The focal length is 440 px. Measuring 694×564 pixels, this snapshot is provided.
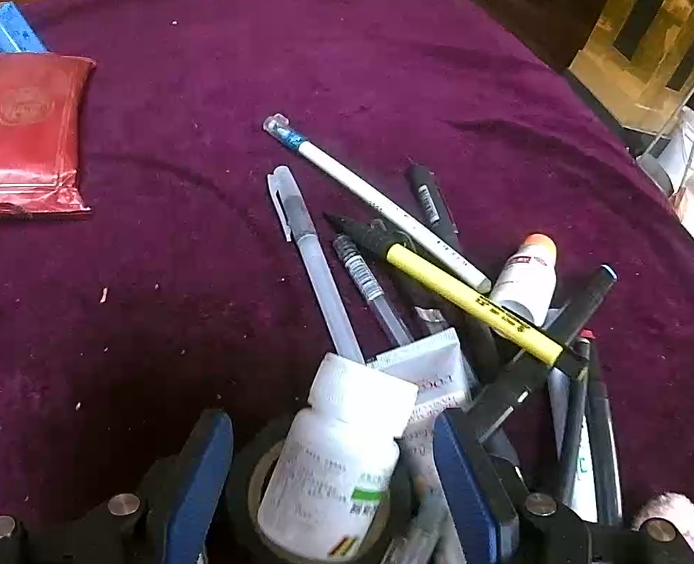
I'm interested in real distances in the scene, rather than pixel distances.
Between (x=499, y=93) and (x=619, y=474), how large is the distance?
11.55 inches

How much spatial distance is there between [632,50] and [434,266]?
201.4 cm

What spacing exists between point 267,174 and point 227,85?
0.094 m

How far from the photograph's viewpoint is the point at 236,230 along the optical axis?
0.200 m

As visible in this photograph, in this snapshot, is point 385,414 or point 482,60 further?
point 482,60

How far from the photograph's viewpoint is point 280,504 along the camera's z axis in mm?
113

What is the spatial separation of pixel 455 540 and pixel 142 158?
232mm

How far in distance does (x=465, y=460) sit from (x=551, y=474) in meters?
0.102

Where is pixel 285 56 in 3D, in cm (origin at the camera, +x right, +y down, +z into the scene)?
(-4.5, -17.2, 30.0)

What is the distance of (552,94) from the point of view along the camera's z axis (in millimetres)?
348

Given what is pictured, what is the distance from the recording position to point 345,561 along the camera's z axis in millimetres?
115

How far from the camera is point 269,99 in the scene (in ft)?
0.866

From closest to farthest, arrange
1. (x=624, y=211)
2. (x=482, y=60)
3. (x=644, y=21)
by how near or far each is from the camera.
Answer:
1. (x=624, y=211)
2. (x=482, y=60)
3. (x=644, y=21)

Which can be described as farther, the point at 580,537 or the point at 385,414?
the point at 385,414

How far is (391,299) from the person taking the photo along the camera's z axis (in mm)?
187

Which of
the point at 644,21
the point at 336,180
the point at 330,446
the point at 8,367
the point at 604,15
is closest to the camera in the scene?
the point at 330,446

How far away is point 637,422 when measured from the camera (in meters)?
0.181

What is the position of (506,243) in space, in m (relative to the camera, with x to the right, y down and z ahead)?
(0.087, -0.021, 0.229)

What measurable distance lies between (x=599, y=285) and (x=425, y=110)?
17.0cm

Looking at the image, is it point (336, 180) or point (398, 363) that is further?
point (336, 180)

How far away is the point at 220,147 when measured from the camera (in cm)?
23.0

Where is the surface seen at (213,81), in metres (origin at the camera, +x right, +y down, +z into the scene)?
(-0.089, -0.138, 0.268)

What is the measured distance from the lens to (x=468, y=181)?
0.252 m
